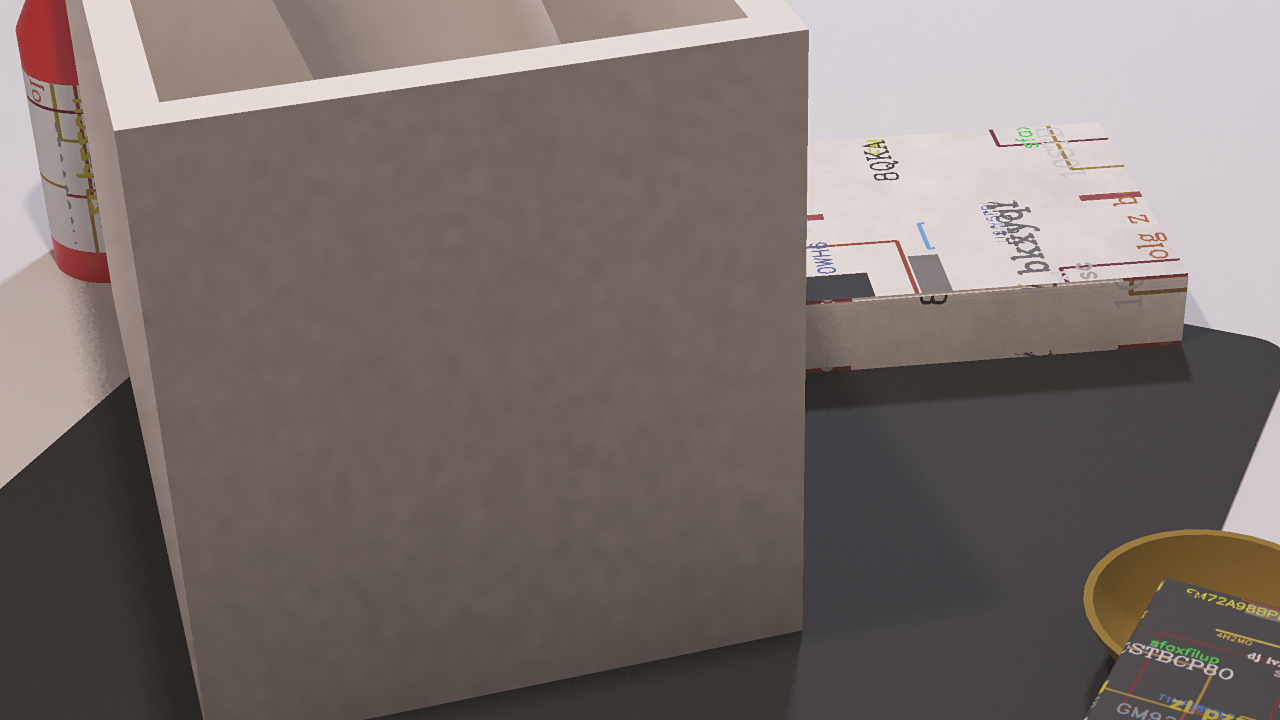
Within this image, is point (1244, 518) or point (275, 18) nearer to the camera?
point (1244, 518)

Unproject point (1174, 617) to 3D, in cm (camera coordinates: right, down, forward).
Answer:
(10.3, 4.9, 47.0)

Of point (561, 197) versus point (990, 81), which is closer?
point (561, 197)

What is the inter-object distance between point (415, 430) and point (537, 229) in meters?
0.07

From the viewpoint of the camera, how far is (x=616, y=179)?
71.7 centimetres

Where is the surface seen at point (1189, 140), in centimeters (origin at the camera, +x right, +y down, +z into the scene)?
(25.4, -10.1, 113.0)

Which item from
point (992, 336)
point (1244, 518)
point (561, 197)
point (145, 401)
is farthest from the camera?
point (992, 336)

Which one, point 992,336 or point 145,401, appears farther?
point 992,336

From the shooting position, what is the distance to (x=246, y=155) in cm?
68.0

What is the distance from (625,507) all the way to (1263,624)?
0.34 metres

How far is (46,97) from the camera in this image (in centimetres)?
100.1

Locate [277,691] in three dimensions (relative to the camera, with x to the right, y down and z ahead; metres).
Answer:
(-0.115, 0.105, 0.776)

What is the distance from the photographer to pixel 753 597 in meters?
0.81

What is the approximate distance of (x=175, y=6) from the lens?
3.132 feet

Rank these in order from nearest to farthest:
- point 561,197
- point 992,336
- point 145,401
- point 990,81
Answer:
point 561,197
point 145,401
point 992,336
point 990,81

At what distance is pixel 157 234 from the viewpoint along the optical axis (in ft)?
2.24

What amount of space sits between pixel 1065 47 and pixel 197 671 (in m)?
0.63

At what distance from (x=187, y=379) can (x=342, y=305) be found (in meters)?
0.05

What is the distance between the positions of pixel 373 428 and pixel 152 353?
0.07m

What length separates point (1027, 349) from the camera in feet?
3.18

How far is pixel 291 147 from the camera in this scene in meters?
0.68

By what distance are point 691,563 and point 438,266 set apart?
0.15 metres

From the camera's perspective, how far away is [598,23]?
902 mm
